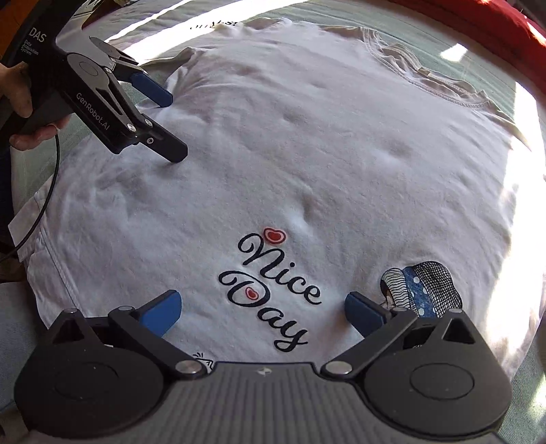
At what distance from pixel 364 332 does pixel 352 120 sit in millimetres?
169

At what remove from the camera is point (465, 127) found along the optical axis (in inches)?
7.17

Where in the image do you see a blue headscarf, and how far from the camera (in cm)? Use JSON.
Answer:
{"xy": [422, 290], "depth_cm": 13.9}

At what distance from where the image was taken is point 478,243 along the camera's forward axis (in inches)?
5.57

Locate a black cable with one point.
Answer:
[50,191]

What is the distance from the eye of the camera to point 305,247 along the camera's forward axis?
161 millimetres

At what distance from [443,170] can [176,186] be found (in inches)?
8.54

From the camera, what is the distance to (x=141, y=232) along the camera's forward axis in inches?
7.07

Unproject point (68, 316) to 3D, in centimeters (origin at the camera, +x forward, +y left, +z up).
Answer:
(6.9, 7.2, -3.0)

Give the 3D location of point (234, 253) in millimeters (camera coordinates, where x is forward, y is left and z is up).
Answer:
(166, 19, -12)

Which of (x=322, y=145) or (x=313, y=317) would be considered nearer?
(x=313, y=317)

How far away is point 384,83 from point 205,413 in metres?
0.29

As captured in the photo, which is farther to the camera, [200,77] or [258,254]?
[200,77]

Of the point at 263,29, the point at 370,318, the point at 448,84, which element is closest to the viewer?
the point at 370,318

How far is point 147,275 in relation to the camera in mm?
167

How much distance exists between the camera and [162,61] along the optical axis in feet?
0.90

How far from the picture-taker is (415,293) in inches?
5.48

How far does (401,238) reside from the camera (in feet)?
0.50

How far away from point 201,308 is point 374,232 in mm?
123
